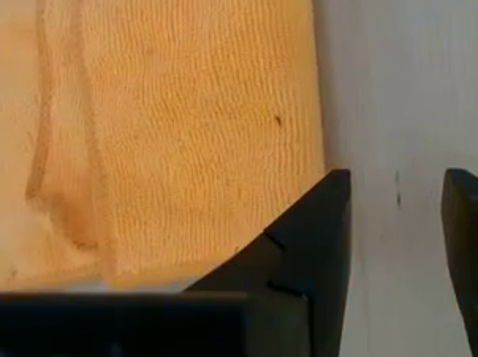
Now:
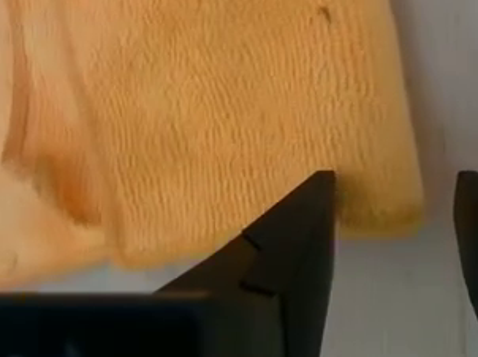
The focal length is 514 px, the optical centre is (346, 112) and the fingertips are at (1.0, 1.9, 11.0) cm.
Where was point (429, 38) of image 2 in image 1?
[345, 129]
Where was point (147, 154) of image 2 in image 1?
[140, 202]
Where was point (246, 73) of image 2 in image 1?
[220, 152]
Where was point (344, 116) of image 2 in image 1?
[281, 186]
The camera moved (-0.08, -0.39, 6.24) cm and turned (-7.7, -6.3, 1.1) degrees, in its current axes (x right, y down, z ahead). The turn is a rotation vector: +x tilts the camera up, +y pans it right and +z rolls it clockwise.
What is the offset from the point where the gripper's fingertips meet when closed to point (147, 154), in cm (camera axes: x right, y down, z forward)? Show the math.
Same point in image 1: (140, 202)
Lens distortion: small
Corrected for the turn = (140, 202) rotated by (7.7, 6.3, -1.1) degrees = (207, 133)
Disparity in x = 207 - 147 = 60 px
Pixels from centre = 207 - 346 = -139 px
Depth = (focal length * move right - pixels from centre * move ahead) / disparity = (514 * (-0.08) - (-139) * 6.24) / 60 = (-41.12 - (-867.36)) / 60 = 826.24 / 60 = 13.8 cm
Right of the camera = (x - centre x) * depth / focal length = (147 - 346) * 13.8 / 514 = -5.3 cm
Down from the camera = (y - centre y) * depth / focal length = (154 - 112) * 13.8 / 514 = 1.1 cm
Offset = (right, down, depth) - fingertips = (-5.3, 1.1, 13.8) - (1.0, 1.9, 11.0) = (-6.3, -0.8, 2.8) cm
Between the fingers? no
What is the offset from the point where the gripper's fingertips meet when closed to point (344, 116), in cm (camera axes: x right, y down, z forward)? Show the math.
Same point in image 1: (281, 186)
Lens distortion: small
Corrected for the turn = (281, 186) rotated by (7.7, 6.3, -1.1) degrees = (339, 117)
Disparity in x = 339 - 344 = -5 px, too small to triangulate
Depth by eye ~ 12.6 cm
Right of the camera = (x - centre x) * depth / focal length = (344 - 346) * 12.6 / 514 = 0.0 cm
Down from the camera = (y - centre y) * depth / focal length = (116 - 112) * 12.6 / 514 = 0.1 cm
Offset = (right, down, depth) - fingertips = (0.0, 0.1, 12.6) - (1.0, 1.9, 11.0) = (-1.0, -1.8, 1.6) cm
Between the fingers? no
